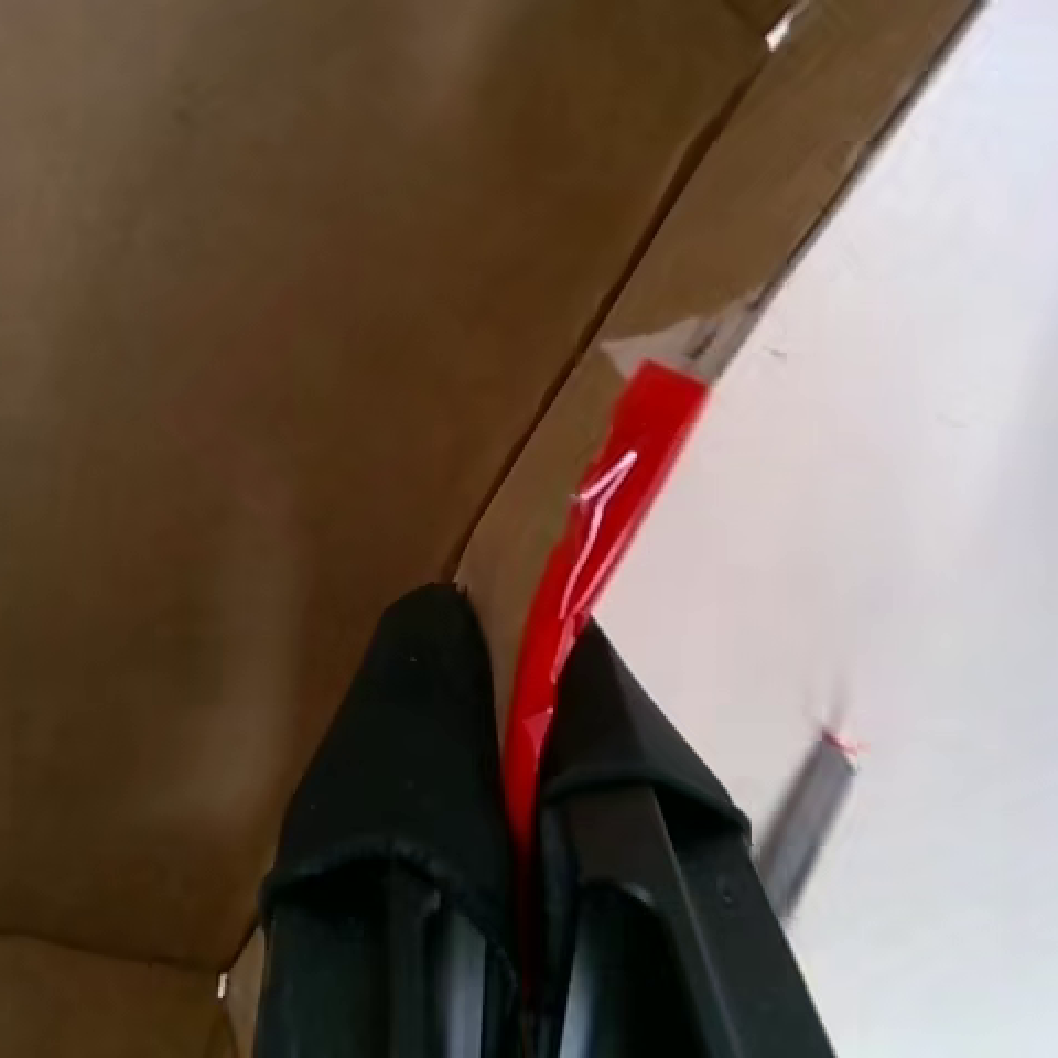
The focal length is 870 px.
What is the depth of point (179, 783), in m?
0.135
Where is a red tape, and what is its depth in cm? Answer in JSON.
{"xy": [622, 474], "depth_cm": 6.3}
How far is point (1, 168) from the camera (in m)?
0.115
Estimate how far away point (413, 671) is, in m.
0.071
